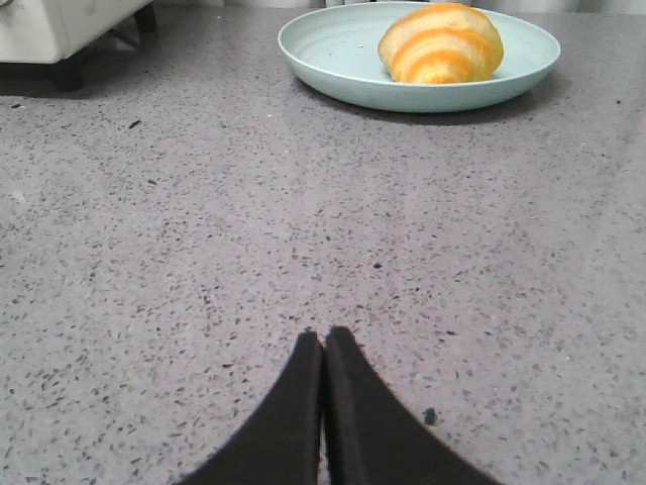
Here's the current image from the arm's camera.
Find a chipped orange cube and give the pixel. no chipped orange cube visible
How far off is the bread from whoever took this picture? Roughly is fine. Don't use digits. thirty-one centimetres
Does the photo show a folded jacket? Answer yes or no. no
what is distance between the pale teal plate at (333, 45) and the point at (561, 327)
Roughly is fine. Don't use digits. thirty-one centimetres
